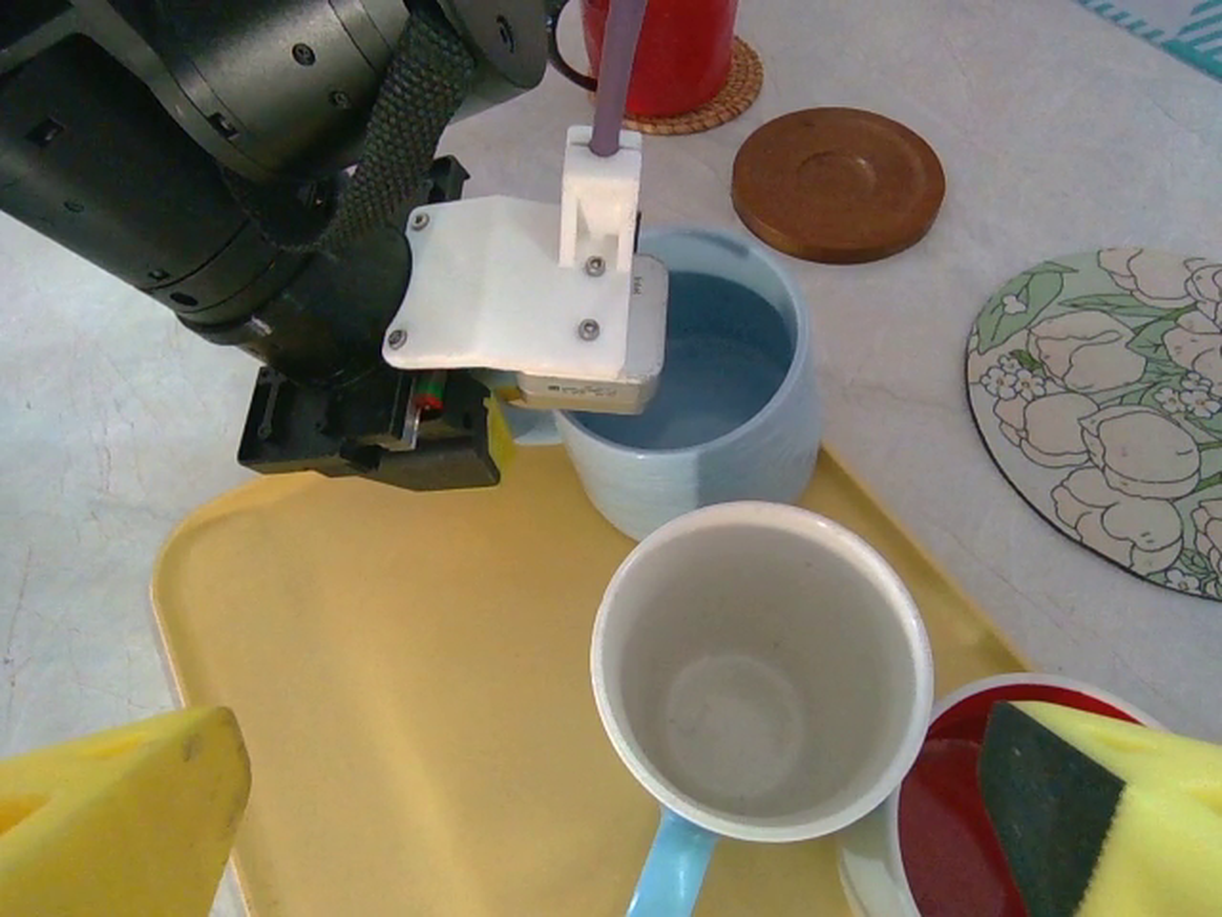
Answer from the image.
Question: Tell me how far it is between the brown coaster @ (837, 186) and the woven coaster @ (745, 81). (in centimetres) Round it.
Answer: 11 cm

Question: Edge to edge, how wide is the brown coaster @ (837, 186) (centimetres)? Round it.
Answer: 11 cm

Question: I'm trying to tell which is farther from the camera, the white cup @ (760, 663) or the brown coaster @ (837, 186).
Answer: the brown coaster

